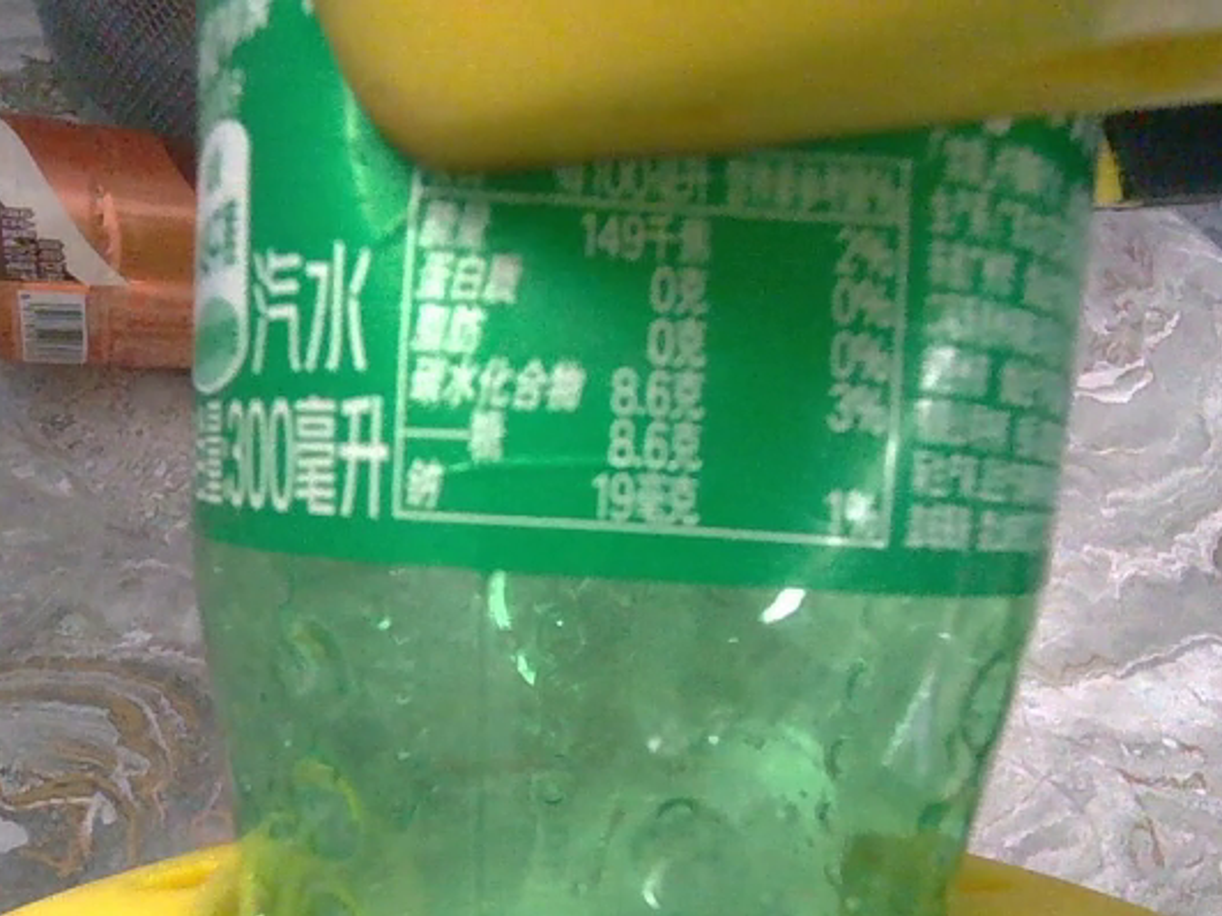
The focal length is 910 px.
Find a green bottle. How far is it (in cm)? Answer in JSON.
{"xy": [629, 482], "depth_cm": 5.7}
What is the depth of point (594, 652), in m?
0.06
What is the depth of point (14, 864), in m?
0.19
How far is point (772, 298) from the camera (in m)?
0.06
